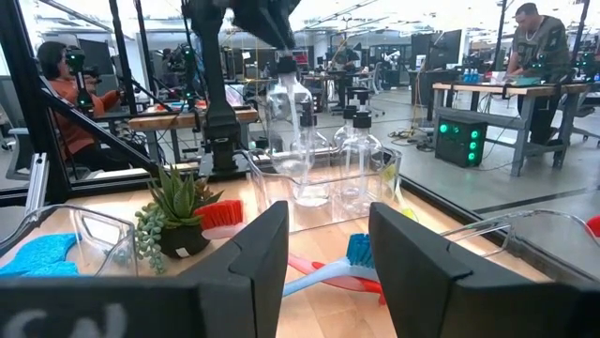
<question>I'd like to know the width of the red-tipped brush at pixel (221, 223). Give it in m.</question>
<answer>0.058</answer>
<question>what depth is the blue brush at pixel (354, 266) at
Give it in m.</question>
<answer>0.336</answer>
